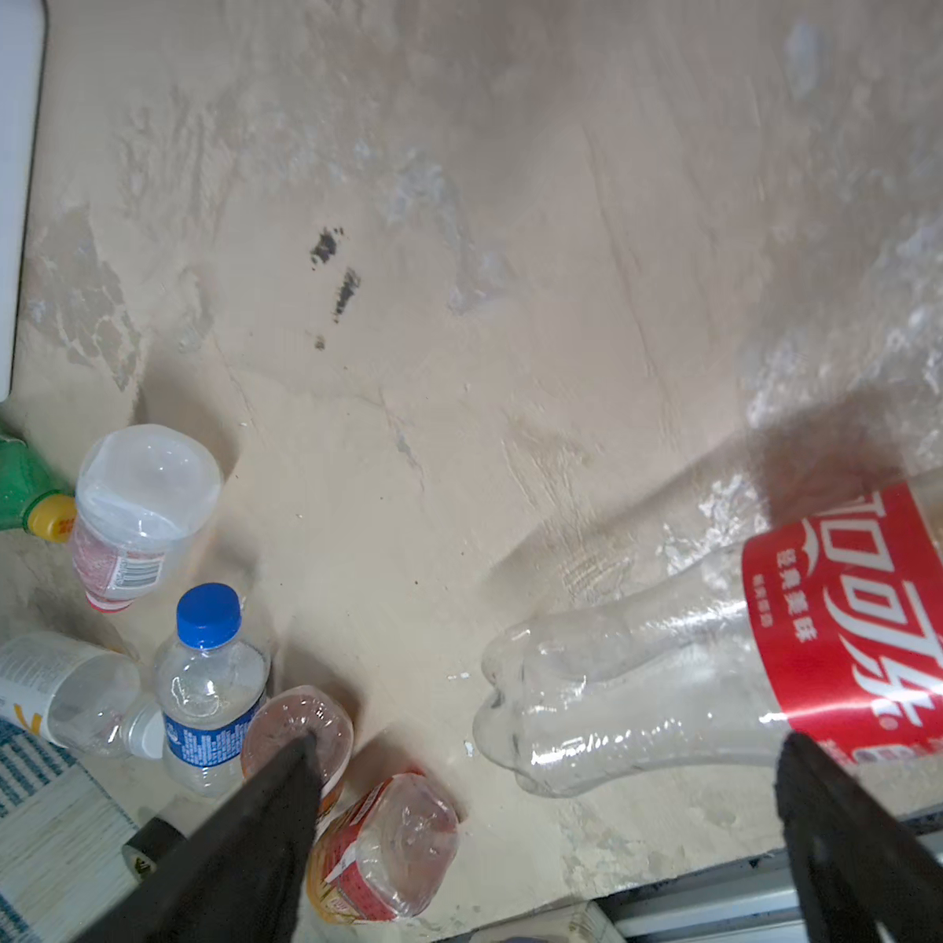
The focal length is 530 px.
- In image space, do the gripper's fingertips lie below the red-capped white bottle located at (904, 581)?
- Yes.
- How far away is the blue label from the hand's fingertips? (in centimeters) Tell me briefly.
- Around 32.4 centimeters, I'd say.
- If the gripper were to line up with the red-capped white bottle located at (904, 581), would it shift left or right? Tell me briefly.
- Easy: right.
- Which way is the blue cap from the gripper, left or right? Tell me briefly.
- The answer is left.
